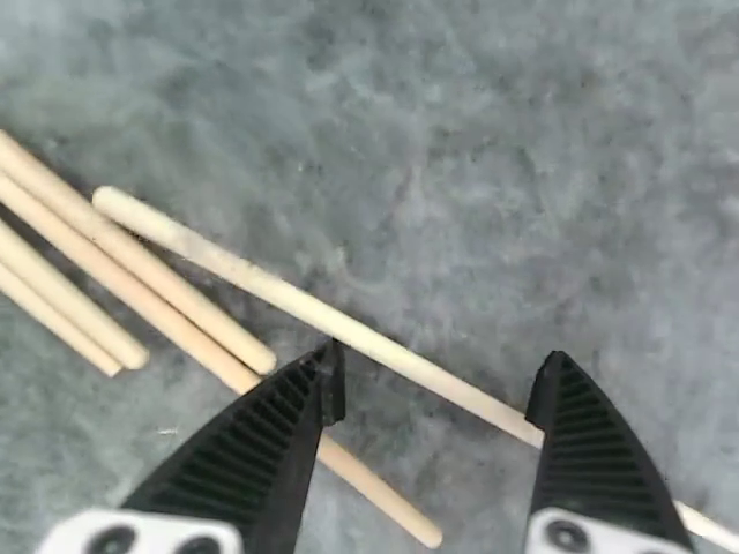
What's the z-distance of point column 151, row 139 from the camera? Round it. Depth: 0.12 m.
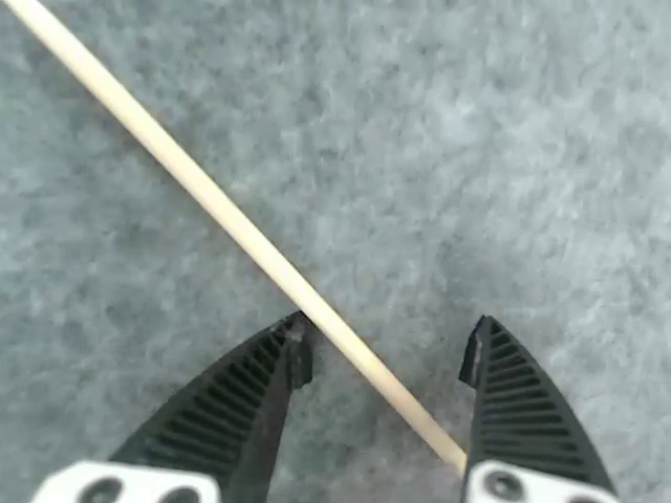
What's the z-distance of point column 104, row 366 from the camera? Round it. Depth: 0.13 m.
